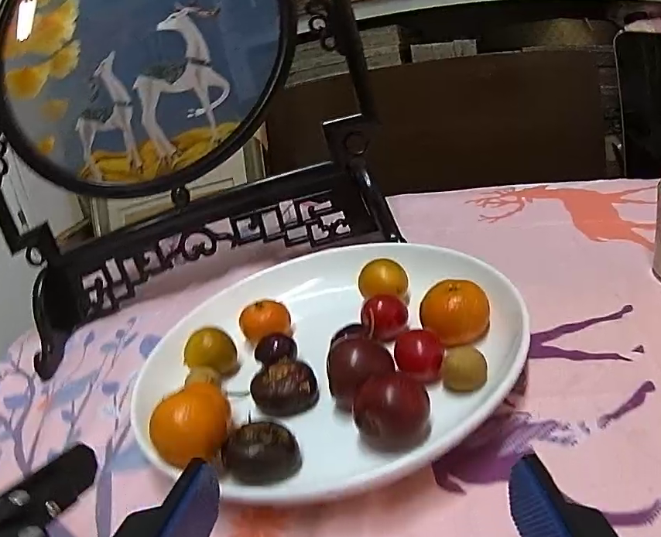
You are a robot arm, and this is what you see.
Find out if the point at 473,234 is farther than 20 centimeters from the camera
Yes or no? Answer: Yes
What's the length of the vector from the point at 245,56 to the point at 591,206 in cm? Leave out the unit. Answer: 38.1
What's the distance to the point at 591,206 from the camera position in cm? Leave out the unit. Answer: 45.4
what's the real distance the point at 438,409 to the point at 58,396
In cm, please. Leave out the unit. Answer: 33.8
